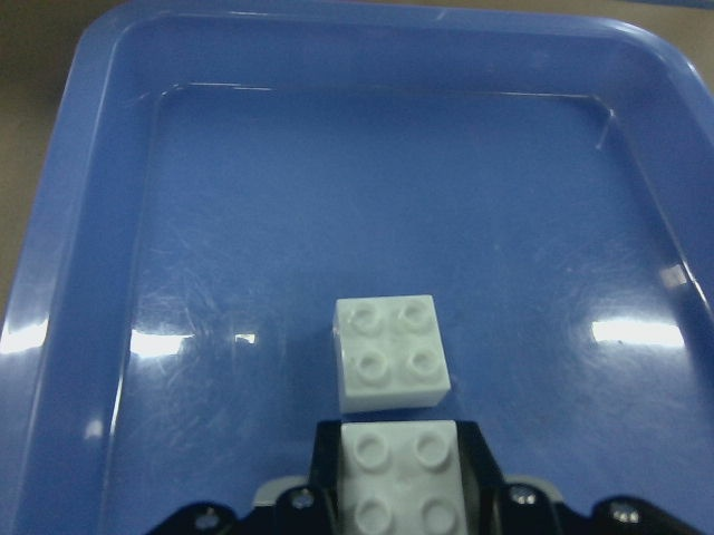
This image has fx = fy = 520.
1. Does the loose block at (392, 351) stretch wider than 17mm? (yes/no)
Yes
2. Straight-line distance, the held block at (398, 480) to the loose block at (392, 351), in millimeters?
The 3D distance between the held block at (398, 480) and the loose block at (392, 351) comes to 37mm.
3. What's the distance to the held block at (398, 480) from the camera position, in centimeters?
The camera sees the held block at (398, 480) at a depth of 14.3cm.
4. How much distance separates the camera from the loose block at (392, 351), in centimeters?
Seen from the camera, the loose block at (392, 351) lies at a depth of 16.1cm.
